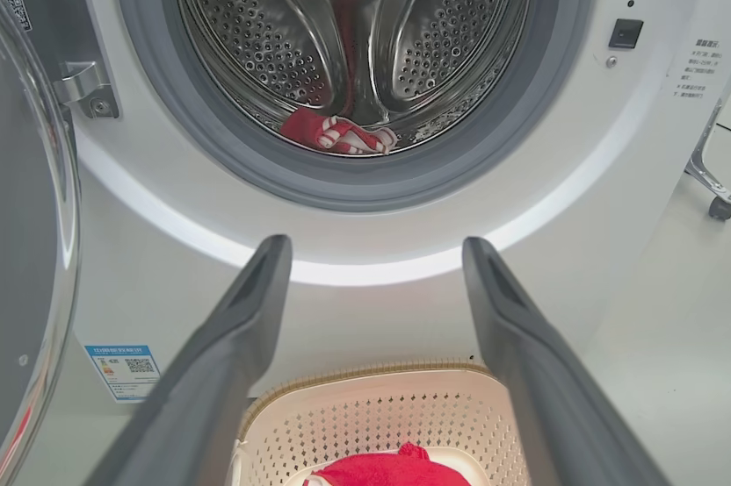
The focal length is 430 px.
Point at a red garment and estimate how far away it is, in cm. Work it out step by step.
Location: (398, 476)
Edges: (315, 472), (457, 472)
Size in pixels = 457 − 315 = 142 px
Physical size ≈ 13.6 cm
Distance = focal length × physical size ÷ size in pixels = 430 × 13.6 ÷ 142 = 41.2 cm
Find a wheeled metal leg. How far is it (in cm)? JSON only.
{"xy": [722, 206], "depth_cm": 92.4}
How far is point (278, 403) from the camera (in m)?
0.387
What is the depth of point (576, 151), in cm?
35.9
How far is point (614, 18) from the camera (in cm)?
30.3
